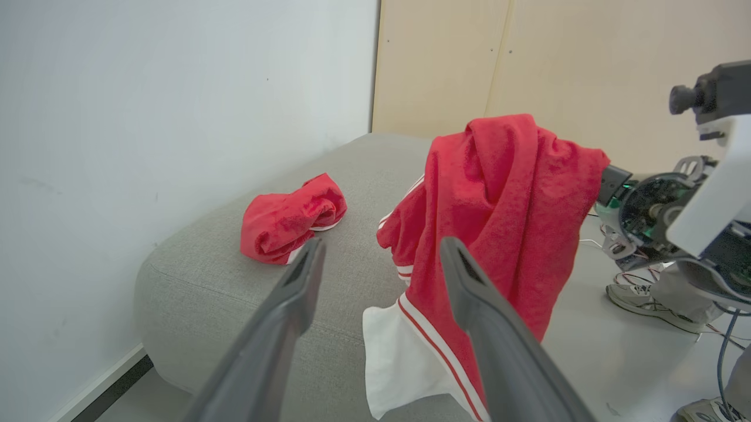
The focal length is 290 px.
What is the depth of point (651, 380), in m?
0.641
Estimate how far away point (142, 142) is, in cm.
49.3
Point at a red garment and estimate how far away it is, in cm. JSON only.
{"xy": [283, 215], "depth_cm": 34.8}
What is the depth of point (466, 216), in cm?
20.1
